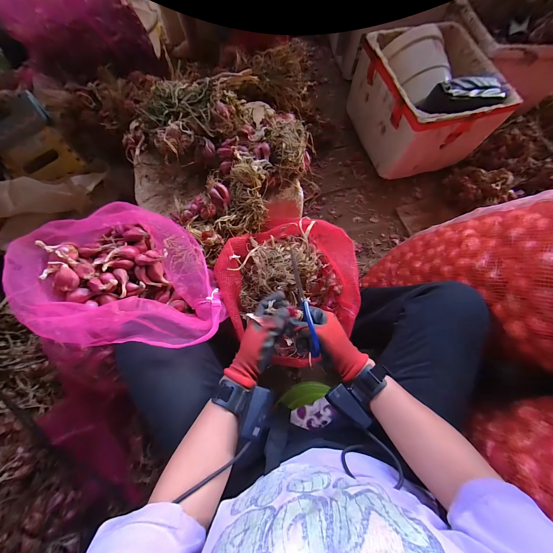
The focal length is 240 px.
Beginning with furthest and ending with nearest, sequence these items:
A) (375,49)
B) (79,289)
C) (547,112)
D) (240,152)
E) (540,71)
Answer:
(547,112), (540,71), (375,49), (240,152), (79,289)

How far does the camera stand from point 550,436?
1.250 ft

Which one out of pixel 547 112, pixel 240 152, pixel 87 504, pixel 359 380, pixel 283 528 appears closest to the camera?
pixel 283 528

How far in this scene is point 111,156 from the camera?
2.944 ft

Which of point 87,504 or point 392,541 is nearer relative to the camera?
point 392,541

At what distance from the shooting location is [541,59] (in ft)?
3.286

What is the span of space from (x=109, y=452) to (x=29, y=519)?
18.0 centimetres

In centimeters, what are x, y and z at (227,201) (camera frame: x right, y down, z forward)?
(-11.6, -17.8, 56.9)

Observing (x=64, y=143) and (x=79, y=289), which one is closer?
(x=79, y=289)

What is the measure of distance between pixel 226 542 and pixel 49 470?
771mm

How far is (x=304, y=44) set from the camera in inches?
59.21

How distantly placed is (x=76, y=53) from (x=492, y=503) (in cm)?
162.2

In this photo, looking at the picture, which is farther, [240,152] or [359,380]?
[240,152]

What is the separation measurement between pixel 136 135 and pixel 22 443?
892 mm

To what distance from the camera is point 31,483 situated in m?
0.610

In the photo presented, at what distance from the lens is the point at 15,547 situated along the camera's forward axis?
558 mm

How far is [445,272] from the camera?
556 mm

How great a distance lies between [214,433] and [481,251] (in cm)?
58.6

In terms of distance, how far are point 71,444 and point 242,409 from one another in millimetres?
660

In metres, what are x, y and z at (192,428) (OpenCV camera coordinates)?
(-0.125, 0.226, 0.357)

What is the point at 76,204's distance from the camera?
0.815 meters

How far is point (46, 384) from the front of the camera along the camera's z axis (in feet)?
2.480

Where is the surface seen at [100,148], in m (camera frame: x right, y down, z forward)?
(-0.634, -0.462, 0.866)
